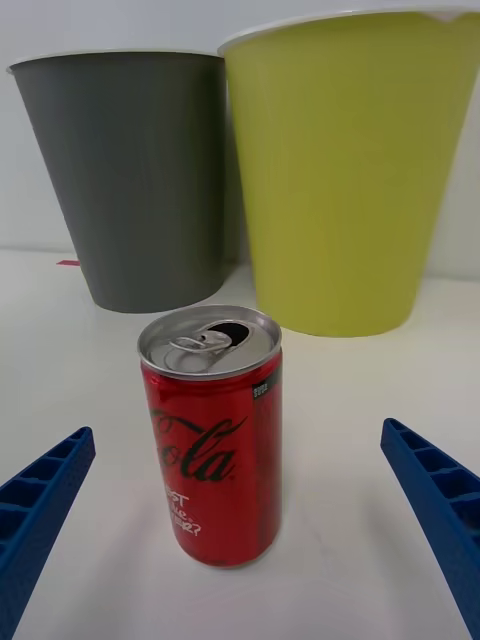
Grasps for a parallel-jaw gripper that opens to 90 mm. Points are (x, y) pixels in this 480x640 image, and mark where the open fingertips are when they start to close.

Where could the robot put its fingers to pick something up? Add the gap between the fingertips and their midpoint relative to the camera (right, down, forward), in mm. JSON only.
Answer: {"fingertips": [[120, 412], [309, 392]], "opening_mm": 74, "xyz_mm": [-8, 31, 153]}

